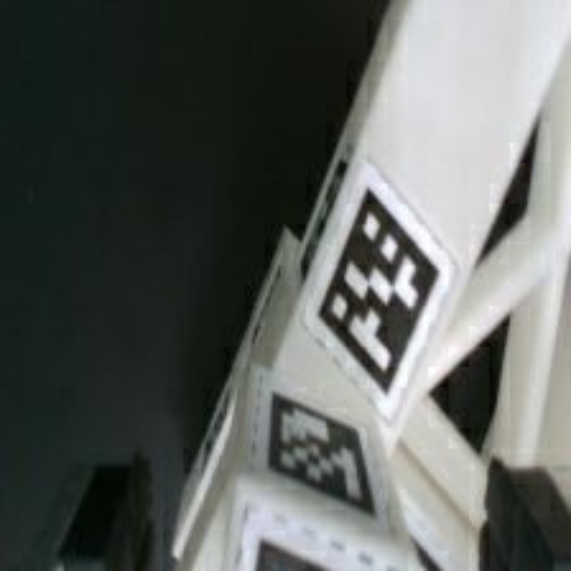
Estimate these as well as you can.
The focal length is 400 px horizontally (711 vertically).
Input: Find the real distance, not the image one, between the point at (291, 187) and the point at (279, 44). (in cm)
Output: The distance is about 3.5 cm.
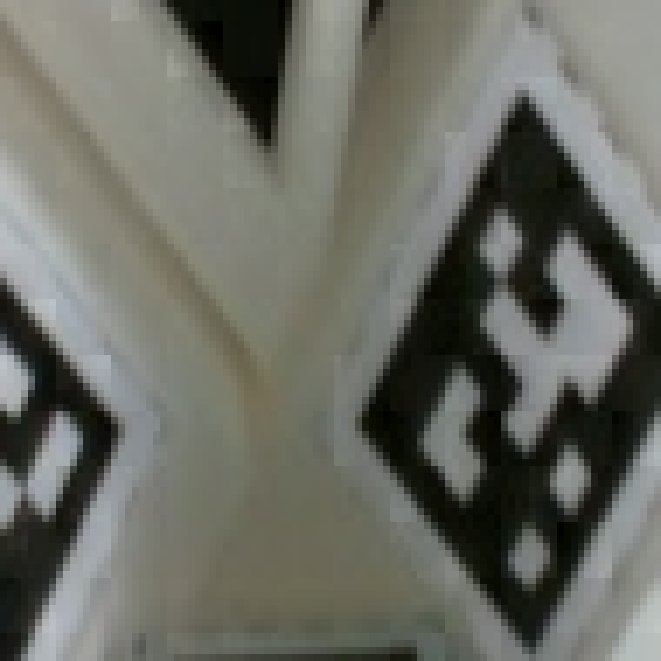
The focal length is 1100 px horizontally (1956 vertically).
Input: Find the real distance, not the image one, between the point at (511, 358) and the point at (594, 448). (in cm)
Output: The distance is about 1.0 cm.
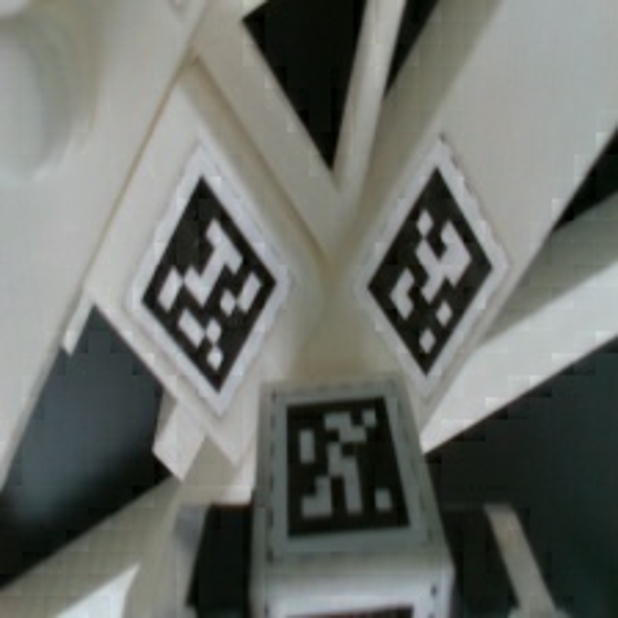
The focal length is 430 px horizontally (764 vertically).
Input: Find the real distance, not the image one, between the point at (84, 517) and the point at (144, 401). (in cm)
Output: The distance is about 5.0 cm.
